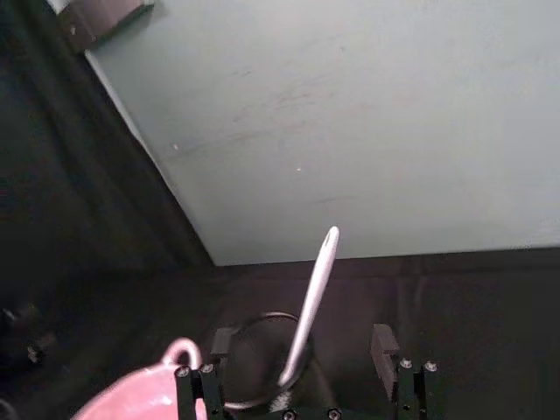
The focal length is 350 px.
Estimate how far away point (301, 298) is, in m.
0.456
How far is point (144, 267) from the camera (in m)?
0.992
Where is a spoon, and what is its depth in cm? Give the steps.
Position in the image: (311, 306)
Endpoints: (284, 388), (335, 226)
Size in pixels = √((335 - 284)² + (388 - 226)²) = 170 px
Physical size ≈ 12.2 cm
Depth = focal length × physical size / size in pixels = 350 × 12.2 / 170 = 25.1 cm
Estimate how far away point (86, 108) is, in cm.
85.2
